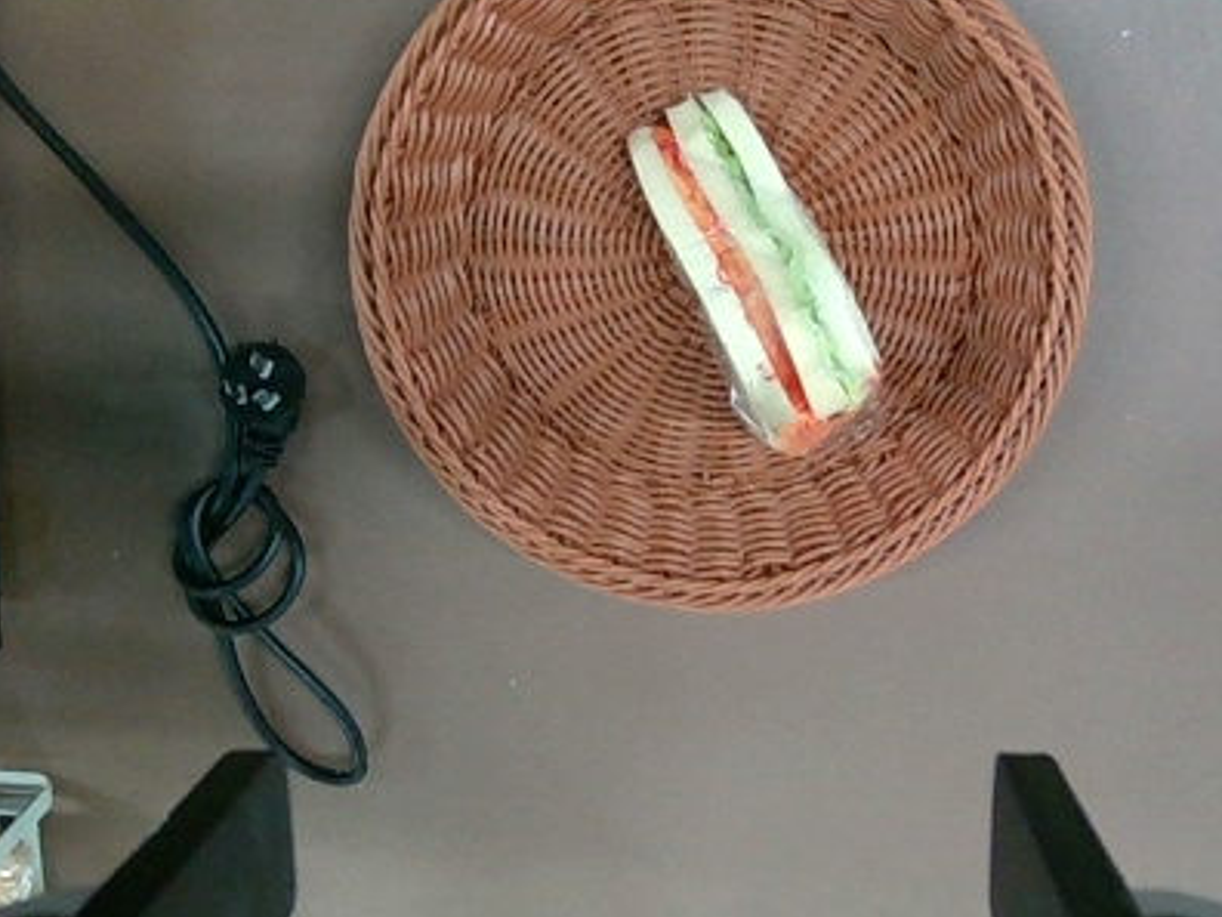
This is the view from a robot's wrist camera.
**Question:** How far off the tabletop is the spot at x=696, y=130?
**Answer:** It's 4.4 cm up.

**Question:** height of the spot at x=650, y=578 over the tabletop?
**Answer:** It's 5.5 cm up.

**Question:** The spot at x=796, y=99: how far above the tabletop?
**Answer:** It's 1.9 cm up.

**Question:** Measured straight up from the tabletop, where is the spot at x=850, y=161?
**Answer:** It's 1.9 cm up.

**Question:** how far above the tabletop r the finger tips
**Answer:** The tips are 38.0 cm up.

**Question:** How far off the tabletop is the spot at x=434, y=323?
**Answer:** It's 3.1 cm up.

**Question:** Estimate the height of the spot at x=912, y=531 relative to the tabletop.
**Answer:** It's 5.7 cm up.

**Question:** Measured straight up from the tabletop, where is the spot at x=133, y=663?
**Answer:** It's 0.0 cm up.

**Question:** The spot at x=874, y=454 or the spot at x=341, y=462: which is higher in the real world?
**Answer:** It's the spot at x=874, y=454.

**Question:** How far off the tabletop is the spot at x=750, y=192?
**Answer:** It's 6.5 cm up.

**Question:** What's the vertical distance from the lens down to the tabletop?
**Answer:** The camera is at 52.2 cm.

